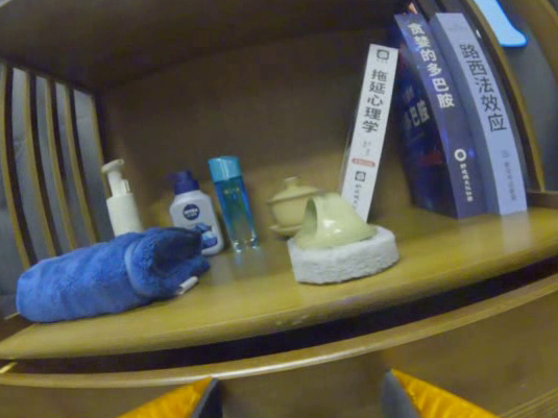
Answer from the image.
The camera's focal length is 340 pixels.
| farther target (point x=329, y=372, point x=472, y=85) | Point x=472, y=85. |
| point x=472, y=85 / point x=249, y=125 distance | 344 millimeters. |
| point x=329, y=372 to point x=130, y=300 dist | 179 millimeters. |
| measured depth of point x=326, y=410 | 133 millimeters. |
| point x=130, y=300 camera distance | 245 millimeters. |
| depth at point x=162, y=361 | 182 millimeters. |
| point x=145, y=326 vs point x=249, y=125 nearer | Point x=145, y=326. |
